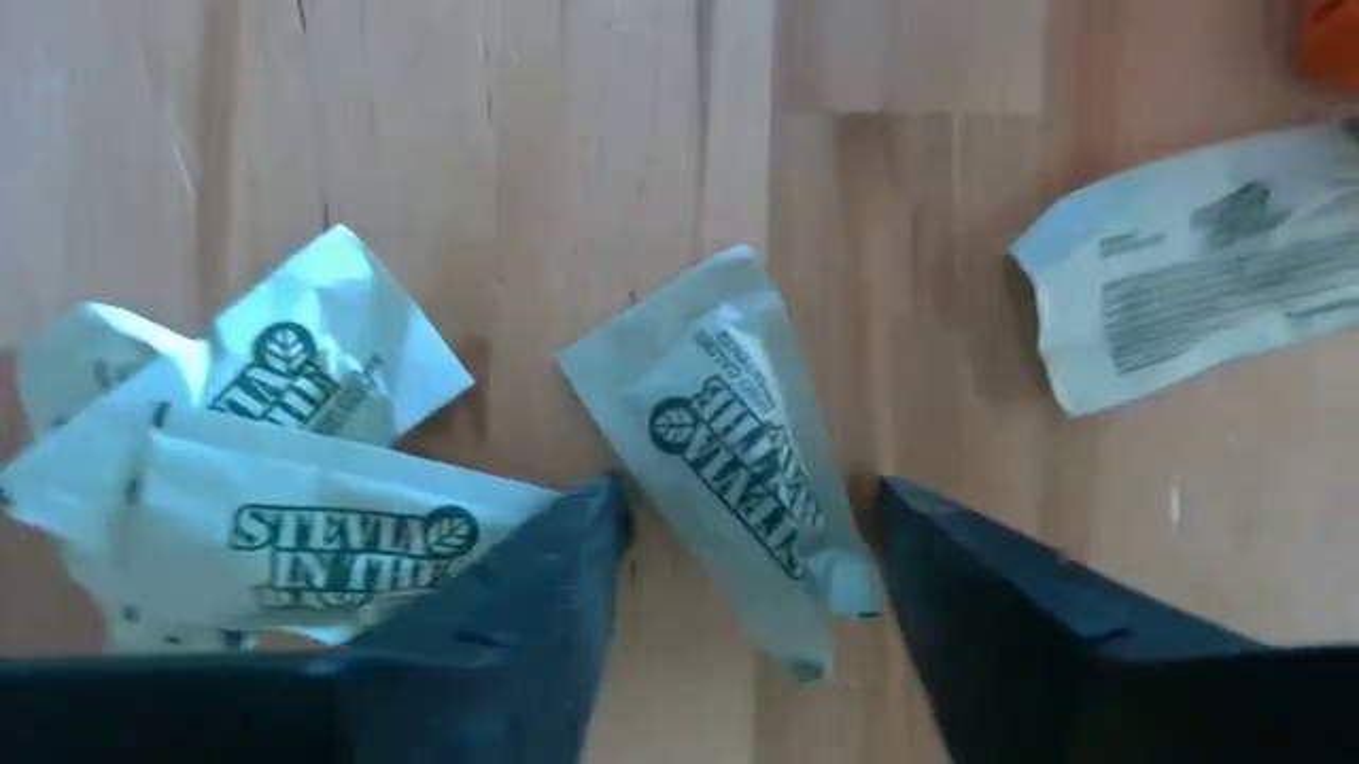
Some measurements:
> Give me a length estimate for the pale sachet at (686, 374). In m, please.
0.056 m
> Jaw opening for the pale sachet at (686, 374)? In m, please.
0.027 m
